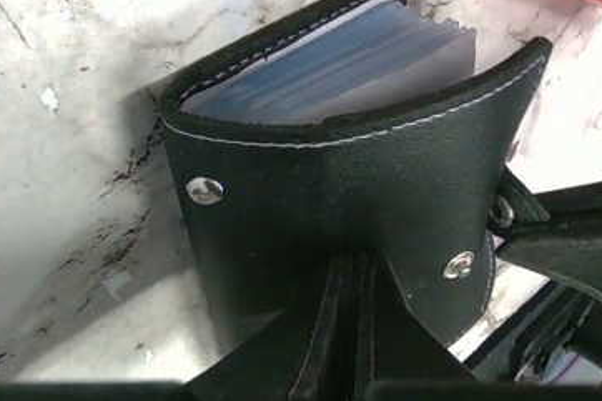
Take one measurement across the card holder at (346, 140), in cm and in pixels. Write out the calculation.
Physical size ≈ 7.3 cm
Edges: (159, 102), (496, 188)
Size in pixels = √((496 - 159)² + (188 - 102)²) = 348 px
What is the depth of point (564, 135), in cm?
30.3
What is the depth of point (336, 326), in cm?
10.0
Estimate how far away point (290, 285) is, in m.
0.138
